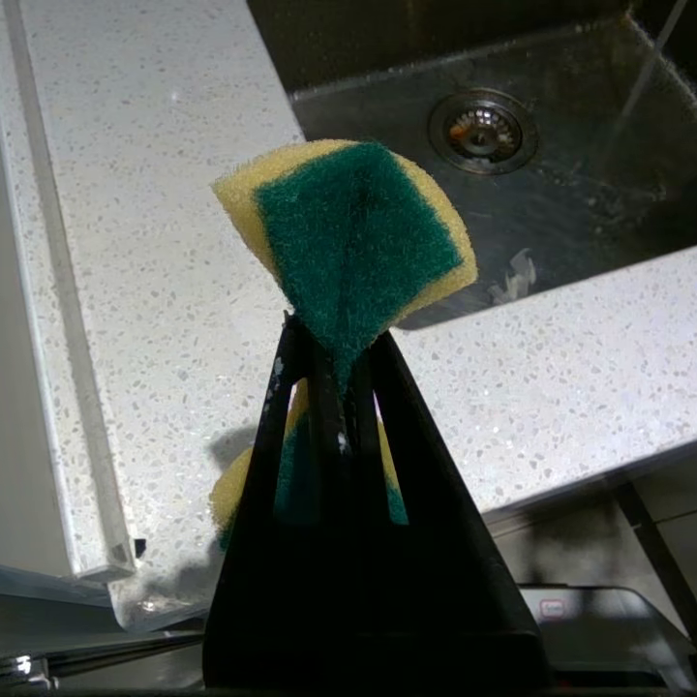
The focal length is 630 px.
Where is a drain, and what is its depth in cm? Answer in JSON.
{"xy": [483, 129], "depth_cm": 65.5}
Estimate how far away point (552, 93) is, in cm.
67.2
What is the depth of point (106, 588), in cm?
24.9
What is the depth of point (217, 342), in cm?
30.1
